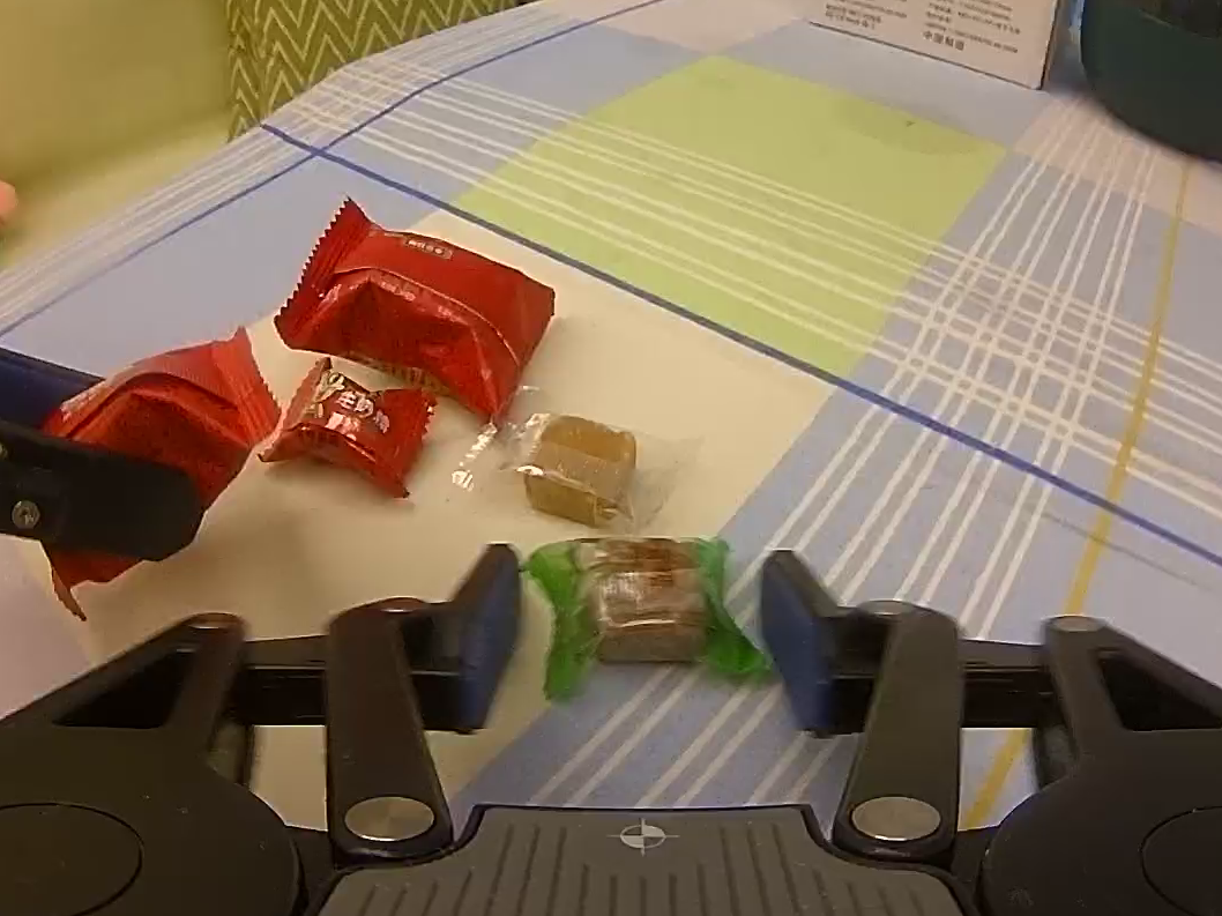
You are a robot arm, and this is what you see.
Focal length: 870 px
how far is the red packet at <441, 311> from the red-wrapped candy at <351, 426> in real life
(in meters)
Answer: 0.03
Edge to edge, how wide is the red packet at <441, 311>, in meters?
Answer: 0.03
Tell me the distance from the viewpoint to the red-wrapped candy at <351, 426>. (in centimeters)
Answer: 19
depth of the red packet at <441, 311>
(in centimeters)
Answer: 20
